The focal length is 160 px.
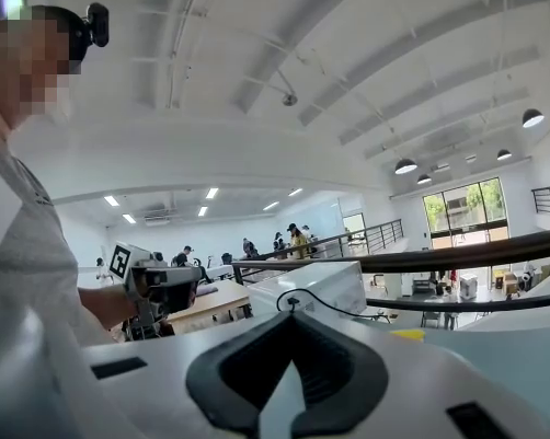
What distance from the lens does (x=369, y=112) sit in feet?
10.205

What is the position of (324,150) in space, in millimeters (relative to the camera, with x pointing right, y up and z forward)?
(1197, 1718, 3801)

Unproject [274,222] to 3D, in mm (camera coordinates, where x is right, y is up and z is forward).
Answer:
(-28, -137, 6839)

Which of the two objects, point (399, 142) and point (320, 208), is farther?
point (320, 208)

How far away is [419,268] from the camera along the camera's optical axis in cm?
45.3

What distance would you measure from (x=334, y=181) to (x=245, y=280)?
3.009 metres

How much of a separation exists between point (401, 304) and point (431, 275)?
7217 millimetres

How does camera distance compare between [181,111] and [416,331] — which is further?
[181,111]

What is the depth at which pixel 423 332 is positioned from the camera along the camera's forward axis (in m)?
0.337

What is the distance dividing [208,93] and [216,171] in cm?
122.7

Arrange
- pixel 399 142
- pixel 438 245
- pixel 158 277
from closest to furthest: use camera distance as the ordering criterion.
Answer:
pixel 158 277, pixel 399 142, pixel 438 245

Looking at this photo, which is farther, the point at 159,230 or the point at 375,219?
the point at 159,230

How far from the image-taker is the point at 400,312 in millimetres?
4251

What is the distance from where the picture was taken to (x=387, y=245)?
471.7 centimetres

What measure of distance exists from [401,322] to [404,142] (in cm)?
552.9

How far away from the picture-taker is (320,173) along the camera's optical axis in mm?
3537

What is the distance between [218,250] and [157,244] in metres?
2.291

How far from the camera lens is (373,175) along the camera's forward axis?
193.89 inches

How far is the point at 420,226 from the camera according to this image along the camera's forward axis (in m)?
5.151

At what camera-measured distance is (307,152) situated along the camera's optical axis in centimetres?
345.9

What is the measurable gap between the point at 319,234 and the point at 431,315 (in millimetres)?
4399

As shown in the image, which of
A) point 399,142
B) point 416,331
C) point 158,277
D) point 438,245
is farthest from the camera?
point 438,245

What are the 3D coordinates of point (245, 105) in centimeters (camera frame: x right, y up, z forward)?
(-52.9, 192.9, 252.6)
